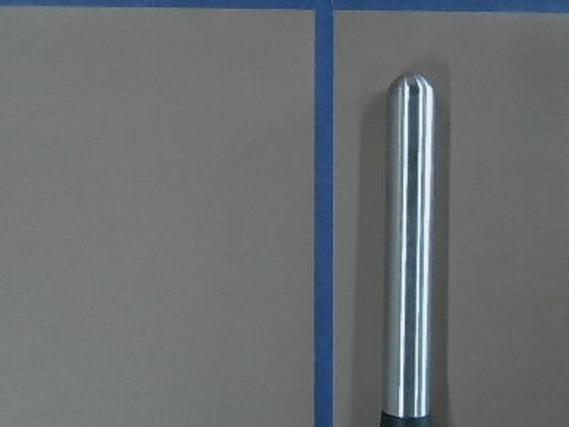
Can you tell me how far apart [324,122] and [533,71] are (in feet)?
0.372

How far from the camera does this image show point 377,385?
36.3cm

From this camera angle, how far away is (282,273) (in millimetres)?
360

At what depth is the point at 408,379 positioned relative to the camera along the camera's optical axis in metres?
0.343

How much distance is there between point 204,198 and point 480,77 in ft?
0.519

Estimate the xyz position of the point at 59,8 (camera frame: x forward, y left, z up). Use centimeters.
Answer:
(35.2, 11.4, 10.4)

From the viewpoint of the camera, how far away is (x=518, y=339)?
363mm

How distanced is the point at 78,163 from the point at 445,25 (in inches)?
7.99

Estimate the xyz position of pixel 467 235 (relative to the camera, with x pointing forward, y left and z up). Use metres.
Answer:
(0.361, -0.097, -0.012)

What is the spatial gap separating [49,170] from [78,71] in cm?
5.3

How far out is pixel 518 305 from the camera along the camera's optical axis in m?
0.363

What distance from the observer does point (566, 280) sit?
0.362m

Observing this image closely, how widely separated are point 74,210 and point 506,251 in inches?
9.00

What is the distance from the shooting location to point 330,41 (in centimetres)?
35.5

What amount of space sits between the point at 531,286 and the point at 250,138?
17.0 cm

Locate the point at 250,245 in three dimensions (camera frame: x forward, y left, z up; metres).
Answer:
(0.359, 0.018, -0.017)

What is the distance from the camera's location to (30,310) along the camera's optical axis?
1.175 ft

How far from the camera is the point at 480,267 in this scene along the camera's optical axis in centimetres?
36.2
